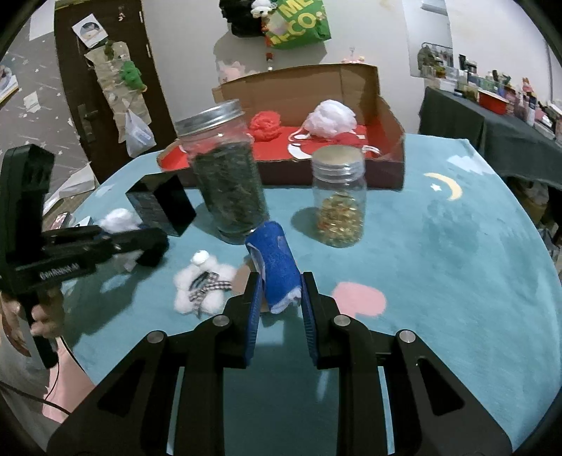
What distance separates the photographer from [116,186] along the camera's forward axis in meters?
0.45

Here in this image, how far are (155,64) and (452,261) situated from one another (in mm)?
1989

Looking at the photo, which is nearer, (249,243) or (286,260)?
(286,260)

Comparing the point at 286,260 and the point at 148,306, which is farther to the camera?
the point at 148,306

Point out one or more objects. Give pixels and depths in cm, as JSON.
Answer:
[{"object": "blue rolled cloth", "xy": [276, 264], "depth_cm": 12.4}, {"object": "checked bow", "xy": [206, 287], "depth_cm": 15.9}]

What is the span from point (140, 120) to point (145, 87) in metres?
0.30

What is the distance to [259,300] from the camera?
0.10 meters

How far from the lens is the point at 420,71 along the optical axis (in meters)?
0.79

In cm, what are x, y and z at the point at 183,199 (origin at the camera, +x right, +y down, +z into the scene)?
(-11.2, -2.9, 23.6)

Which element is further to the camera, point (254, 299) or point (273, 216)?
point (273, 216)

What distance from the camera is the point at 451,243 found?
0.16 m

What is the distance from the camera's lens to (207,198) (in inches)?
7.09

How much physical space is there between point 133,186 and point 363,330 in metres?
0.28

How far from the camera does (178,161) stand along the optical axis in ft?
1.14

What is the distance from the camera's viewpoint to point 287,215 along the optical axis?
9.05 inches

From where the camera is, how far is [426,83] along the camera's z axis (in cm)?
81.9

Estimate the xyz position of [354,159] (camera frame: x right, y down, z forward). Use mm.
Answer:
(53, -45, 142)

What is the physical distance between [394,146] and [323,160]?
103 millimetres
